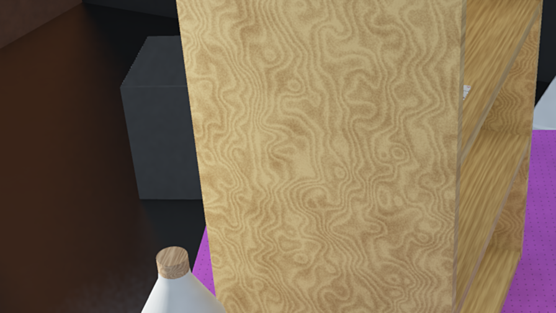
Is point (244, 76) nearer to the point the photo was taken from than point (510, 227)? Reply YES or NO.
YES
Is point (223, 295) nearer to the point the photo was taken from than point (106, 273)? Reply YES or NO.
YES
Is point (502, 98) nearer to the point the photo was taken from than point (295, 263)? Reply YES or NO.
NO
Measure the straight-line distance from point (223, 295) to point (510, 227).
The direct distance between point (223, 295) and point (510, 227) works out to 47 centimetres.
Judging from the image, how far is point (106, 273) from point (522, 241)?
Measured point to point, point (106, 273) and point (522, 241) are 179 centimetres apart.
